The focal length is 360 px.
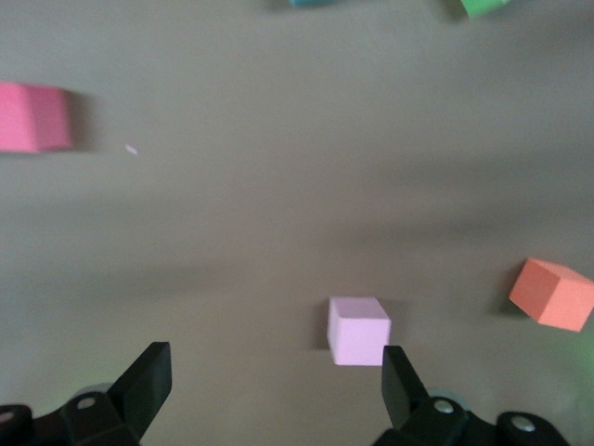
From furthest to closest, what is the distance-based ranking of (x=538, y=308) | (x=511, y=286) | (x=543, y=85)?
(x=511, y=286), (x=538, y=308), (x=543, y=85)

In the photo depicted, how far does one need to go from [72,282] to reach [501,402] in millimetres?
617

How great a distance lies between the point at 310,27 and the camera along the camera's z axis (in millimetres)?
370

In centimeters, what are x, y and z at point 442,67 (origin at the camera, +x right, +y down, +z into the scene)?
(15.5, -17.4, 38.9)

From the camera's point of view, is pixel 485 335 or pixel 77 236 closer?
pixel 77 236

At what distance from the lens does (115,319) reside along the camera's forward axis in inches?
17.73

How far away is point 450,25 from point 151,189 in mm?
370

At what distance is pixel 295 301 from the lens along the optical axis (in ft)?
1.508

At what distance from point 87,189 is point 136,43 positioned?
0.546 ft

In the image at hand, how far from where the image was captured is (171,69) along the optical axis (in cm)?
37.2

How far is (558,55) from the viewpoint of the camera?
0.393 metres

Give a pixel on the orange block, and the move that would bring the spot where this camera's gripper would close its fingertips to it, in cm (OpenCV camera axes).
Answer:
(554, 293), offset (30.6, 1.5, 25.0)

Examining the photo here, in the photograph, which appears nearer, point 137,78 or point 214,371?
point 137,78

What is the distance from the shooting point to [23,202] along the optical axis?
0.402 metres

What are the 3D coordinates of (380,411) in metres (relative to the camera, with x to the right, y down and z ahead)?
(0.117, 0.268, 0.521)

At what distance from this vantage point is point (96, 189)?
1.322 feet

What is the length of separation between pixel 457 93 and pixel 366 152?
11.9 centimetres

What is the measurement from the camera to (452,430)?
0.311 ft

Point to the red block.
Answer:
(32, 115)
